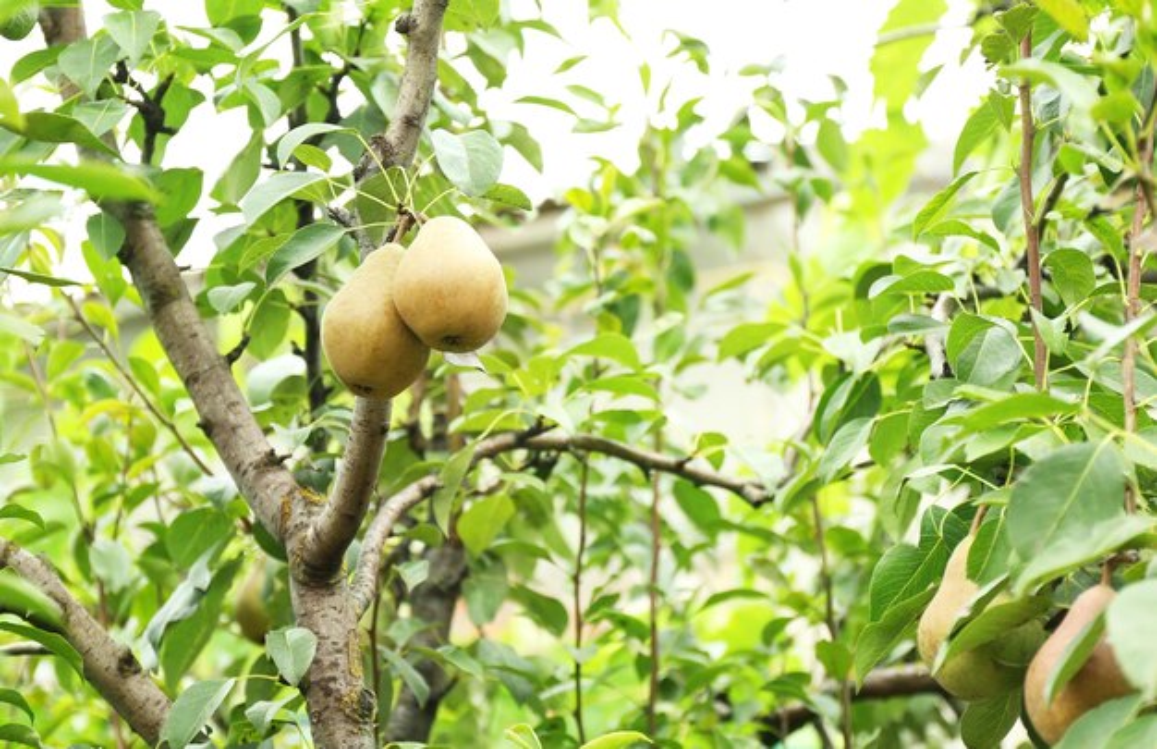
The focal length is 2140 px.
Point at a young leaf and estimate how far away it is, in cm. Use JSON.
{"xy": [468, 159], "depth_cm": 115.0}
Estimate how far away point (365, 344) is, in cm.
114.4
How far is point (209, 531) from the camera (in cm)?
154.6
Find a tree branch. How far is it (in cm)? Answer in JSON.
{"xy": [533, 442], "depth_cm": 156.2}
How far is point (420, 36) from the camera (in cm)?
118.9
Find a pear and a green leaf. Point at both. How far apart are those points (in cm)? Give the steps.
Pear: pixel (978, 661), depth ≈ 109.6 cm
Green leaf: pixel (1069, 511), depth ≈ 97.5 cm
Difference across the image ≈ 8.7 cm
Depth difference = 109.6 − 97.5 = 12.1 cm
Straight-line distance = √(difference across the image² + depth difference²) = √(8.7² + 12.1²) = 14.9 cm
